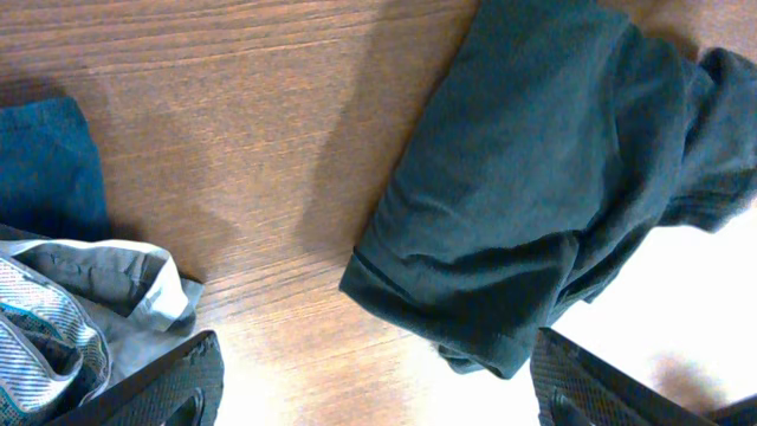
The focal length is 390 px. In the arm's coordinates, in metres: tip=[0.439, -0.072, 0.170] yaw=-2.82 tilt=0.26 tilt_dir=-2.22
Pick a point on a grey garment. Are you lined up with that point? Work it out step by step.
Grey garment: pixel (107, 273)
Where the gripper would land: (322, 184)
Offset right in the image ≈ -0.129 m
Offset up in the image ≈ -0.042 m
Image right, in the arm's axes = (cos(yaw), sin(yaw)) = (cos(-2.82), sin(-2.82)) = (-0.949, -0.316)
Image up, in the arm's axes = (-sin(yaw), cos(yaw)) = (0.316, -0.949)
Move = offset right * image right + offset up * image up = -0.129 * (-0.949, -0.316) + (-0.042) * (0.316, -0.949) = (0.109, 0.081) m
New position = tip + move = (0.439, -0.072) + (0.109, 0.081) = (0.548, 0.009) m
Distance to move = sqrt(0.109^2 + 0.081^2) = 0.136 m
Lined up (within 0.02 m)? 0.136 >= 0.02, so no
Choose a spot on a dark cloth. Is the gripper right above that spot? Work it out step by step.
Dark cloth: pixel (51, 173)
Where the gripper would land: (322, 184)
Offset right in the image ≈ -0.148 m
Offset up in the image ≈ 0.017 m
Image right, in the arm's axes = (cos(yaw), sin(yaw)) = (cos(-2.82), sin(-2.82)) = (-0.949, -0.316)
Image up, in the arm's axes = (-sin(yaw), cos(yaw)) = (0.316, -0.949)
Move = offset right * image right + offset up * image up = -0.148 * (-0.949, -0.316) + 0.017 * (0.316, -0.949) = (0.146, 0.031) m
New position = tip + move = (0.439, -0.072) + (0.146, 0.031) = (0.585, -0.041) m
Distance to move = sqrt(0.146^2 + 0.031^2) = 0.149 m
Lined up (within 0.02 m)? 0.149 >= 0.02, so no
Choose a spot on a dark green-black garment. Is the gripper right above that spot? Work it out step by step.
Dark green-black garment: pixel (582, 146)
Where the gripper would land: (322, 184)
Offset right in the image ≈ 0.163 m
Offset up in the image ≈ 0.029 m
Image right, in the arm's axes = (cos(yaw), sin(yaw)) = (cos(-2.82), sin(-2.82)) = (-0.949, -0.316)
Image up, in the arm's axes = (-sin(yaw), cos(yaw)) = (0.316, -0.949)
Move = offset right * image right + offset up * image up = 0.163 * (-0.949, -0.316) + 0.029 * (0.316, -0.949) = (-0.146, -0.079) m
New position = tip + move = (0.439, -0.072) + (-0.146, -0.079) = (0.293, -0.151) m
Distance to move = sqrt((-0.146)^2 + (-0.079)^2) = 0.166 m
Lined up (within 0.02 m)? 0.166 >= 0.02, so no
